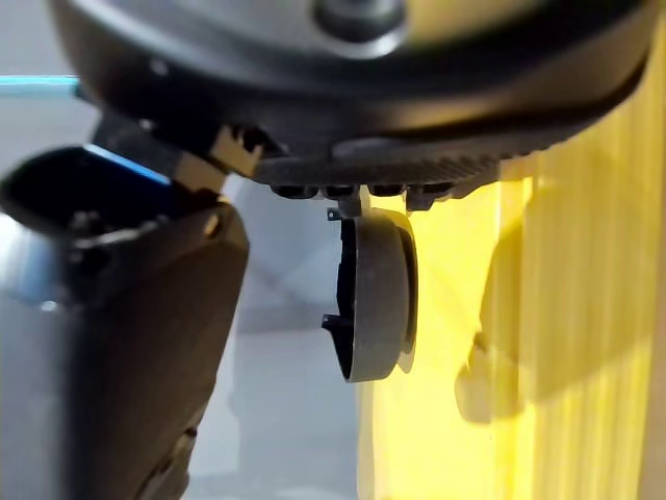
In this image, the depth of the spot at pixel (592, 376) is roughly 13 centimeters.
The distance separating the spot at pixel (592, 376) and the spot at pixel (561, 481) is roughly 4 centimeters.
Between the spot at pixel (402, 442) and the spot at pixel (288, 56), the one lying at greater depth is the spot at pixel (402, 442).
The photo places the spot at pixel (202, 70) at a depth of 4 centimeters.
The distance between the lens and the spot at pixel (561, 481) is 12 centimeters.
